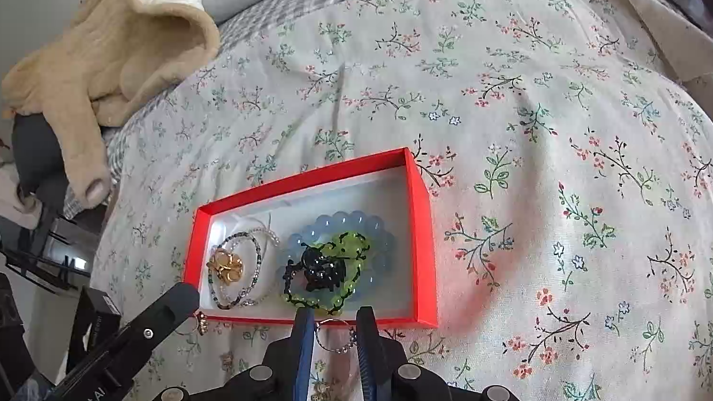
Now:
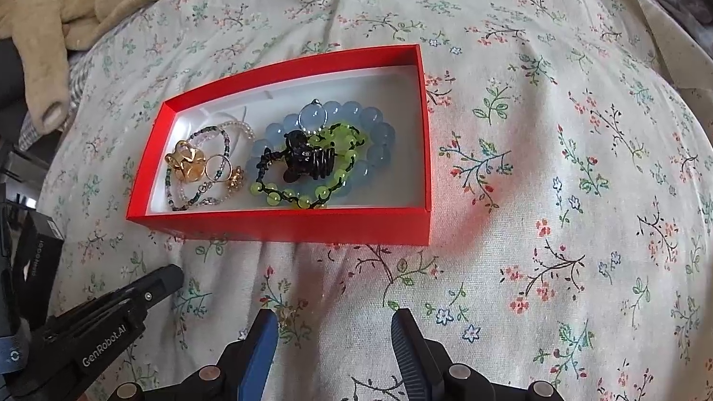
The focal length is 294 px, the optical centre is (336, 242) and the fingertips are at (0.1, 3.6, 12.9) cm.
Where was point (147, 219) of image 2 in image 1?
[198, 313]
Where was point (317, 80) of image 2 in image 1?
[326, 189]
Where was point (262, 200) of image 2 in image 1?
[291, 304]
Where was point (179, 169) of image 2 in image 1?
[219, 274]
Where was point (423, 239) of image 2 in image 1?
[432, 322]
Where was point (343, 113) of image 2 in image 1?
[350, 222]
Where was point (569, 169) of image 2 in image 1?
[572, 227]
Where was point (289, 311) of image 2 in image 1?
[325, 387]
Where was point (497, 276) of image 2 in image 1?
[500, 349]
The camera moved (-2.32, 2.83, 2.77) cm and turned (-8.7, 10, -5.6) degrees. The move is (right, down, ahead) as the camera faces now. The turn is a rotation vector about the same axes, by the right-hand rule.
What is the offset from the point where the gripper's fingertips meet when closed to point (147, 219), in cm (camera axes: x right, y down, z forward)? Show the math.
Match in image 1: (198, 313)
Lens distortion: too large to triangulate
Depth ≈ 15.2 cm
Right of the camera ≈ -11.5 cm
Down from the camera ≈ -1.4 cm
Offset = (right, down, depth) - fingertips = (-11.5, -1.4, 15.2) - (0.1, 3.6, 12.9) = (-11.6, -5.0, 2.3) cm
Would the fingertips close on that exact spot? no
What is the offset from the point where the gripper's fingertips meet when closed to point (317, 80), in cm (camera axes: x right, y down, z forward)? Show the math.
Match in image 1: (326, 189)
Lens distortion: too large to triangulate
Depth ≈ 15.0 cm
Right of the camera ≈ -1.1 cm
Down from the camera ≈ -9.3 cm
Offset = (right, down, depth) - fingertips = (-1.1, -9.3, 15.0) - (0.1, 3.6, 12.9) = (-1.2, -12.9, 2.1) cm
Would the fingertips close on that exact spot? no
